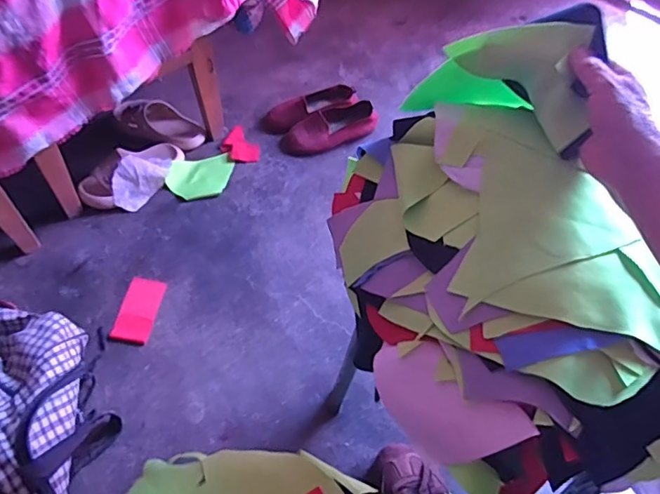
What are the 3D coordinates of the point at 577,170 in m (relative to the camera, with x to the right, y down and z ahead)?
(0.213, -0.066, 0.460)

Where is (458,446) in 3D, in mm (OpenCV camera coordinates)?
(102, 160, 427)

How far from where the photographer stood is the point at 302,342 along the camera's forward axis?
0.91 meters

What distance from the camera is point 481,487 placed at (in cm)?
43.2

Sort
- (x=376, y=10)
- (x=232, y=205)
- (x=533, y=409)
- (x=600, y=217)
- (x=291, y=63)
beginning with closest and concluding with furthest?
(x=533, y=409)
(x=600, y=217)
(x=232, y=205)
(x=291, y=63)
(x=376, y=10)

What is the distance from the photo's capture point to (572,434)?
15.82 inches

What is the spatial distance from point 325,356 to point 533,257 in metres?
0.53

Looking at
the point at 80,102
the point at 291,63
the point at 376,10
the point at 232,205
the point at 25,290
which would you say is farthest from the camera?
the point at 376,10

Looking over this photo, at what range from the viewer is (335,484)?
53.2cm

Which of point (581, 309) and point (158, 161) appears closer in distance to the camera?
point (581, 309)

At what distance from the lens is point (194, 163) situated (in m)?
1.12

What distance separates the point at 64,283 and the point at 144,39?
44.5cm

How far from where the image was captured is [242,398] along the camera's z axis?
855 millimetres

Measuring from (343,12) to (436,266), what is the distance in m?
1.16

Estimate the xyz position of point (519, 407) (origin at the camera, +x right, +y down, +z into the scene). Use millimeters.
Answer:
(142, 120, 401)

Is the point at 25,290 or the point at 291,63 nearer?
the point at 25,290

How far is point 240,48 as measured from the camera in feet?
4.45

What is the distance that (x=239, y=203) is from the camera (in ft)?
3.53

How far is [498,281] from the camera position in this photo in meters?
0.42

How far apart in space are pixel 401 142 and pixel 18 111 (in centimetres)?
52.5

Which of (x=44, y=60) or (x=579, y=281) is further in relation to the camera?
(x=44, y=60)

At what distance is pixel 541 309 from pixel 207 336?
63.2 cm

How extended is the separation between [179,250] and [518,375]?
73.9cm
